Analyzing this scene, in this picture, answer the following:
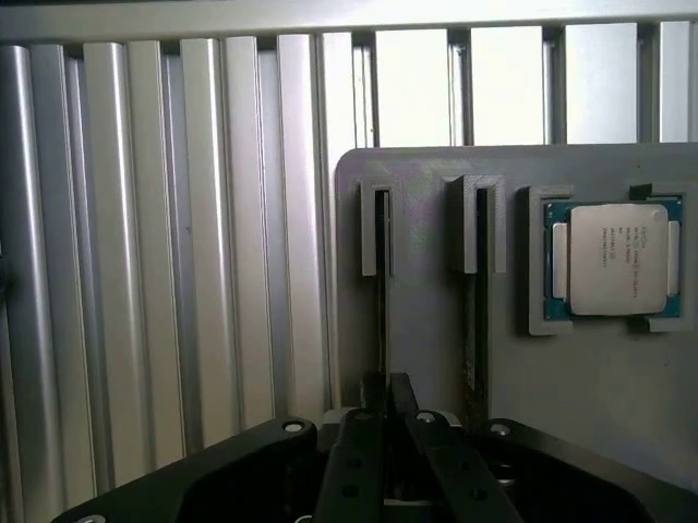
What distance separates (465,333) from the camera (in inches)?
6.94

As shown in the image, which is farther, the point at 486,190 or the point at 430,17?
the point at 430,17

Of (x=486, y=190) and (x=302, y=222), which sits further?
(x=302, y=222)

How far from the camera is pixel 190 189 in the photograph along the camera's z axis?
0.184 meters

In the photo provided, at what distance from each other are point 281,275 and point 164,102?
0.294ft

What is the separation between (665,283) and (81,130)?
24.6 centimetres

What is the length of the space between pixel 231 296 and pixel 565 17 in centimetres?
18.5

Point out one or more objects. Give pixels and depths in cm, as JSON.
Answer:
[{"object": "matte grey slotted holder", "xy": [426, 326], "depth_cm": 17.6}]

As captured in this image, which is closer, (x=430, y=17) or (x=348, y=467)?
(x=348, y=467)

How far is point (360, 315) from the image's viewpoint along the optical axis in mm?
180

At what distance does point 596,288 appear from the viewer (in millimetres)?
161

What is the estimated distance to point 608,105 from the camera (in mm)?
180

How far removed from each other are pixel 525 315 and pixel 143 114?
18.0 cm

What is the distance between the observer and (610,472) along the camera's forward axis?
83 mm

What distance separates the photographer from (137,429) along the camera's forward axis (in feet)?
0.611

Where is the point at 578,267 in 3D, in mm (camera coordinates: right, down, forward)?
(87, 0, 160)

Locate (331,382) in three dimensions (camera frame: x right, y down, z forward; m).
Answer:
(-0.007, 0.050, 0.186)

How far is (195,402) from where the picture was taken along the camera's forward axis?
0.617 feet
